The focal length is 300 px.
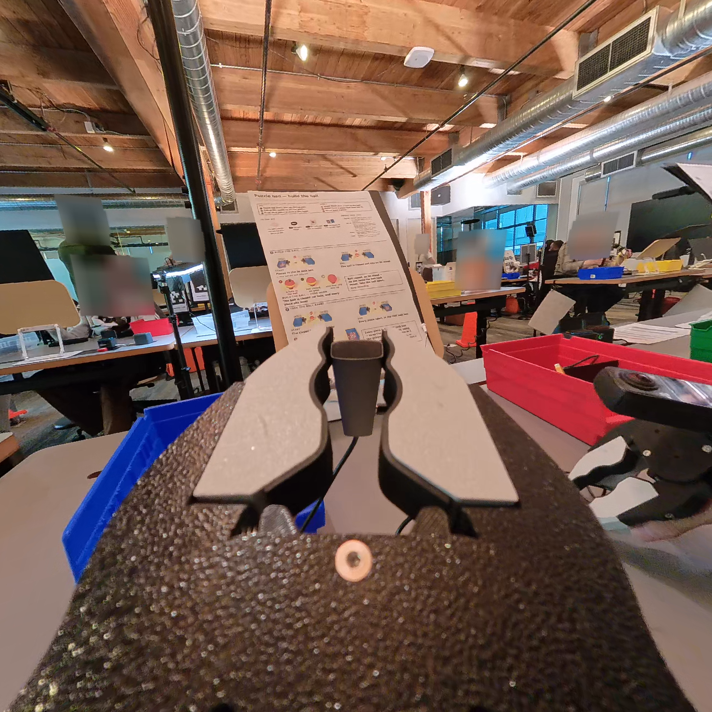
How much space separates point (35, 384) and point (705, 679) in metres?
2.293

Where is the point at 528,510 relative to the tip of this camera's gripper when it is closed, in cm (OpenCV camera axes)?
(3.5, 4.2, -8.3)

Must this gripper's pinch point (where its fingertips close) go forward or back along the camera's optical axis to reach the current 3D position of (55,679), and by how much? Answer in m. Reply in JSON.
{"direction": "back", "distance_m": 0.103}

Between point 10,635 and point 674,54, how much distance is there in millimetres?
4804

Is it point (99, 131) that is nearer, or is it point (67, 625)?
point (67, 625)

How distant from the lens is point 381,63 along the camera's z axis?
11.992 ft

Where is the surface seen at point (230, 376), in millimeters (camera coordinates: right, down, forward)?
(-382, 63, 912)

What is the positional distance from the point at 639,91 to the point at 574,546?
24.885 ft

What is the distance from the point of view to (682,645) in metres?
0.217

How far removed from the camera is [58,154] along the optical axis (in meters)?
4.846

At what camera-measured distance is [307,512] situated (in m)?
0.307

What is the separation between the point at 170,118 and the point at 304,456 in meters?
4.887

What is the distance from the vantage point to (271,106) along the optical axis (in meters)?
3.725

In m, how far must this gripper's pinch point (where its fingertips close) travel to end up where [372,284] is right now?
0.503

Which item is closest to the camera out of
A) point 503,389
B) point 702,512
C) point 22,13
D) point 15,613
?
point 702,512

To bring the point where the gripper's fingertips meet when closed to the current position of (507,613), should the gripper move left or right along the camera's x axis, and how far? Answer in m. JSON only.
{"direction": "right", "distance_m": 0.023}

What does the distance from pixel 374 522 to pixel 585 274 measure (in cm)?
361.6

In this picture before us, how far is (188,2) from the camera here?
1.821 metres

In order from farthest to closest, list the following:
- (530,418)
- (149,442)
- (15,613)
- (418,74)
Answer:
(418,74), (530,418), (149,442), (15,613)

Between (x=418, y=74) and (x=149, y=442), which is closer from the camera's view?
(x=149, y=442)

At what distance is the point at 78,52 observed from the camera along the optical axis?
3.049 metres

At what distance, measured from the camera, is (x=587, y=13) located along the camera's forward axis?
318.7 centimetres

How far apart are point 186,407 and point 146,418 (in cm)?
5.7

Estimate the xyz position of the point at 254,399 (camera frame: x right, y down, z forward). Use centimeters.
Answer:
(-2.9, 1.3, 8.7)

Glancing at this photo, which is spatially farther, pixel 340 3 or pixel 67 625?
pixel 340 3

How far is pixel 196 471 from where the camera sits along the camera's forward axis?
6.7 centimetres

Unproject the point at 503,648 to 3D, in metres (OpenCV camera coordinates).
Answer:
(0.020, 0.039, 0.040)
